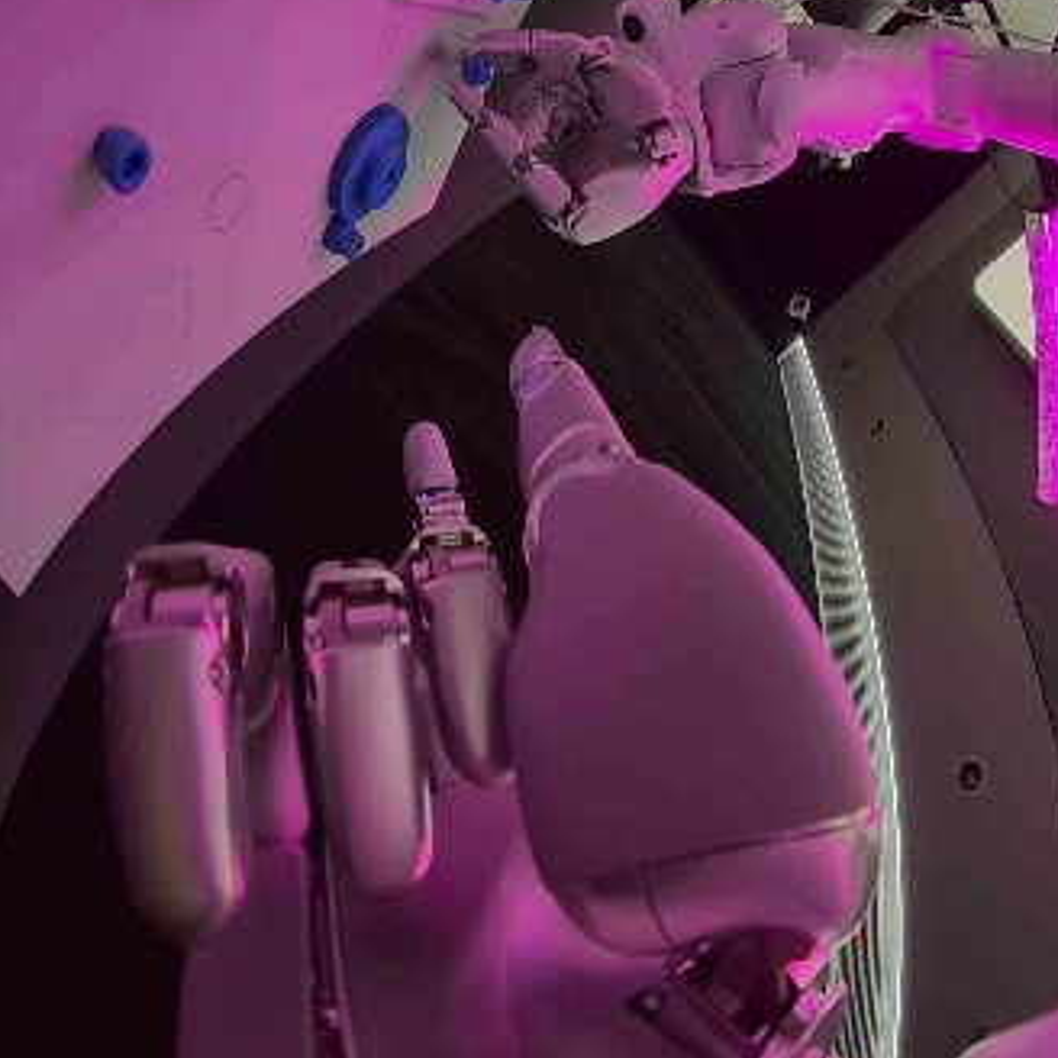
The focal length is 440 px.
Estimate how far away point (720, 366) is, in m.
1.835
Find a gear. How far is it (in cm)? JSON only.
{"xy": [366, 175], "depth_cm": 21.0}
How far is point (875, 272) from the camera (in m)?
2.310
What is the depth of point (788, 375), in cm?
264.1
